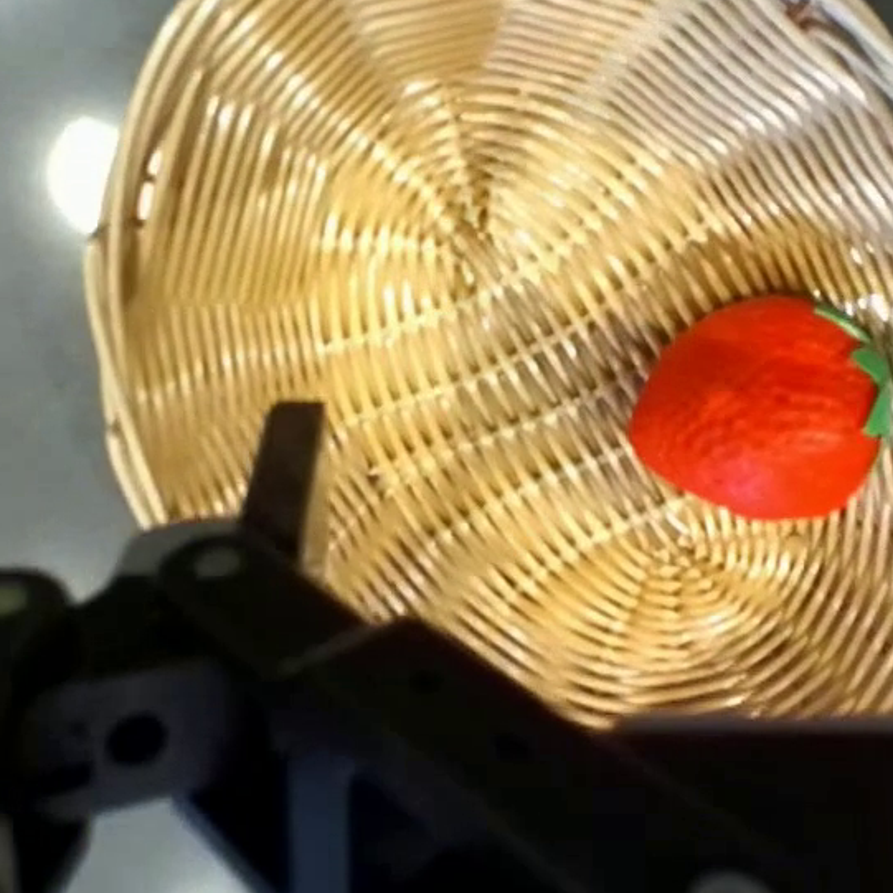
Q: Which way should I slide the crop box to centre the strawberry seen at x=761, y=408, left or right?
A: right
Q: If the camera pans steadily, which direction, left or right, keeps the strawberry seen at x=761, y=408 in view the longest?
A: right
